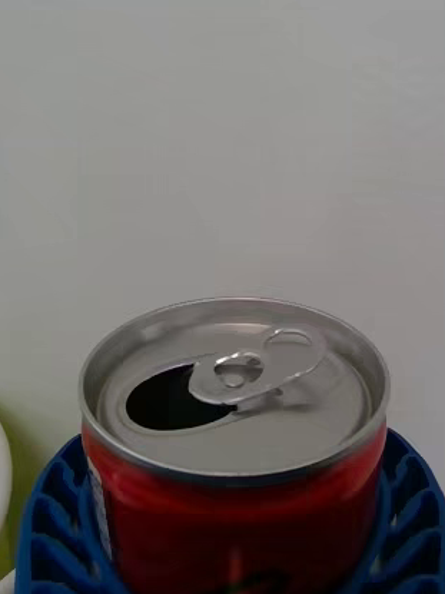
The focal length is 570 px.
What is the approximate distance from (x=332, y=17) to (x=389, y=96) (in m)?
0.028

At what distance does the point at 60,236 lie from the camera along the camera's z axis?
0.232m

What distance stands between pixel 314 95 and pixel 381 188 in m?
0.036

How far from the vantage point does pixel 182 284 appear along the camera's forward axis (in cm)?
22.4

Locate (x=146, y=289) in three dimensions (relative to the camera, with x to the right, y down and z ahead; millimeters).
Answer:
(-31, -3, 231)

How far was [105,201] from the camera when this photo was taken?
21.5cm

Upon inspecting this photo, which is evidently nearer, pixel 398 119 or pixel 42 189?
pixel 398 119

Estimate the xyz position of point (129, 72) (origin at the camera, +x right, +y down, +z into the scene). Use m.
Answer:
(-0.032, -0.076, 0.185)

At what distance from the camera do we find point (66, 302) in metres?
0.251

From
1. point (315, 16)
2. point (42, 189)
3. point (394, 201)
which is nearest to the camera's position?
point (315, 16)

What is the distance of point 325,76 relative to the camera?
0.538 ft

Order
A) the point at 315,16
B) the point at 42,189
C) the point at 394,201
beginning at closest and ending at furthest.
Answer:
the point at 315,16
the point at 394,201
the point at 42,189

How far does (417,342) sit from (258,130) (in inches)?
3.70

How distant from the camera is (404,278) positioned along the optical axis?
0.624ft

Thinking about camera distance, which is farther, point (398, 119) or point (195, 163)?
point (195, 163)

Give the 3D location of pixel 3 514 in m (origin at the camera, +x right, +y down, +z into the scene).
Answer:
(-0.091, 0.090, 0.242)

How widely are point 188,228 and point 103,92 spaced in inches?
2.24

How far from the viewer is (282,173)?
0.607ft

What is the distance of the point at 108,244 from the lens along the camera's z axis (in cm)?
22.6

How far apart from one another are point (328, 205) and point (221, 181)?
0.125 feet

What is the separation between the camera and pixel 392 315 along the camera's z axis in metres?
0.200

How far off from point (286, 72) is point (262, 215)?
0.050 meters

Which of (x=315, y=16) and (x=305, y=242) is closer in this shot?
(x=315, y=16)
